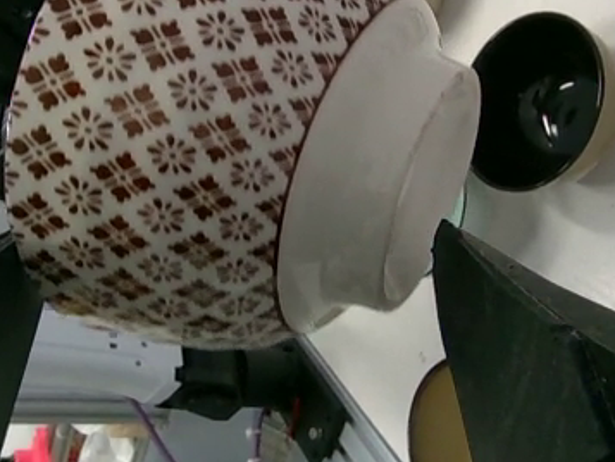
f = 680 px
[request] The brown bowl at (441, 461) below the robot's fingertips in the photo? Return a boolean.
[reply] True.
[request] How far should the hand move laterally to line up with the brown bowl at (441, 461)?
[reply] 12.4 centimeters right.
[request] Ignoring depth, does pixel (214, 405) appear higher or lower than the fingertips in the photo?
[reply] Lower.
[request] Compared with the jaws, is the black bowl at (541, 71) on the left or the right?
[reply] Right.
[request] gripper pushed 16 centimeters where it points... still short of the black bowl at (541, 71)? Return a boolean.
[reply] True
